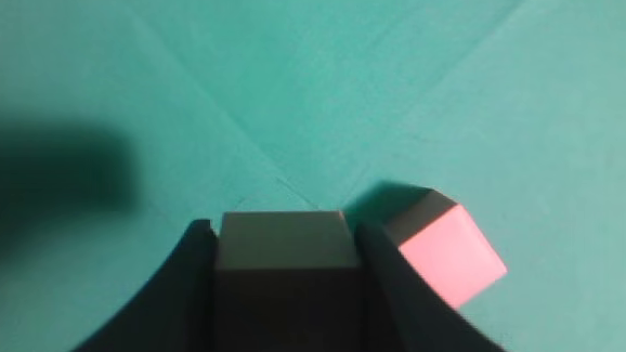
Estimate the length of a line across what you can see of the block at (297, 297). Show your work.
Actual size ≈ 2.8 cm
Endpoints: (214, 297), (361, 297)
Size in pixels = 361 − 214 = 147 px
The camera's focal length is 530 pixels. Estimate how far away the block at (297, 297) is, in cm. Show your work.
Depth = focal length × actual size / size in pixels = 530 × 2.8 / 147 = 10.1 cm
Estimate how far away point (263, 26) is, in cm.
21.6
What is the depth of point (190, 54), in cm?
21.6
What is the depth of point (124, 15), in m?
0.21
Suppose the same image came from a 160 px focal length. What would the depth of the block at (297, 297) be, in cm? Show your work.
Depth = focal length × actual size / size in pixels = 160 × 2.8 / 147 = 3.0 cm
